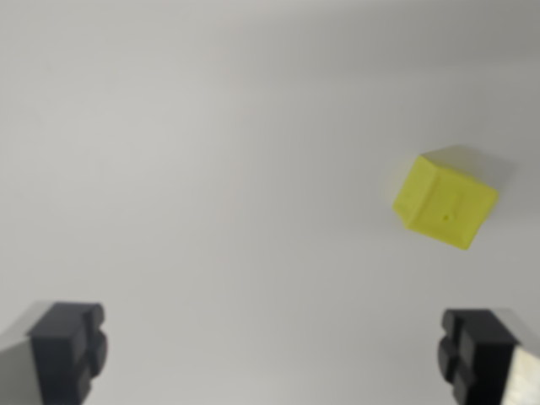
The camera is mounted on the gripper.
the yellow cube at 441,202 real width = 6.9cm
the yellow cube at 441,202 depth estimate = 33.6cm
